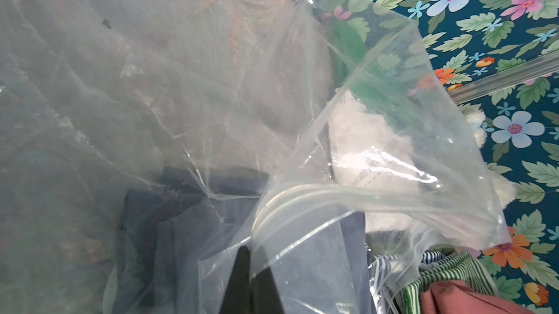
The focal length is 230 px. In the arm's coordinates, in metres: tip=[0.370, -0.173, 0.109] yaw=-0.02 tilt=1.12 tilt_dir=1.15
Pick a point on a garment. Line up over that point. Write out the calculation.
Garment: at (457, 309)
Where the gripper would land: (169, 258)
Gap right in the image ≈ 0.287 m
Gap up in the image ≈ -0.044 m
Image right, in the arm's axes = (cos(yaw), sin(yaw)) = (cos(-0.02), sin(-0.02)) = (1.000, -0.020)
Image up, in the arm's axes = (-sin(yaw), cos(yaw)) = (0.020, 1.000)
Move = gap right · image right + gap up · image up = 0.287 · (1.000, -0.020) + (-0.044) · (0.020, 1.000) = (0.286, -0.050) m
Goal = tip + move = (0.370, -0.173) + (0.286, -0.050) = (0.656, -0.223) m
Distance to move = √(0.286² + (-0.050)²) = 0.290 m
Already lined up (within 0.02 m)? 0.290 ≥ 0.02, so no
